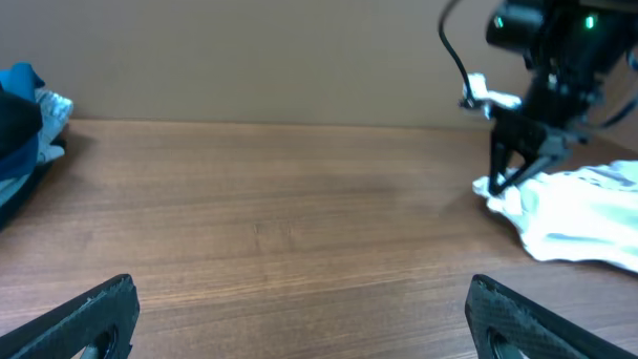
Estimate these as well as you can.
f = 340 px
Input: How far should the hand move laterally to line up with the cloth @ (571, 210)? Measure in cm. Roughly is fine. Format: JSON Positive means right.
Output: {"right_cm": 31}
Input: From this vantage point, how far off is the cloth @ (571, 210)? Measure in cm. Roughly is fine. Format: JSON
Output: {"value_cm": 40}
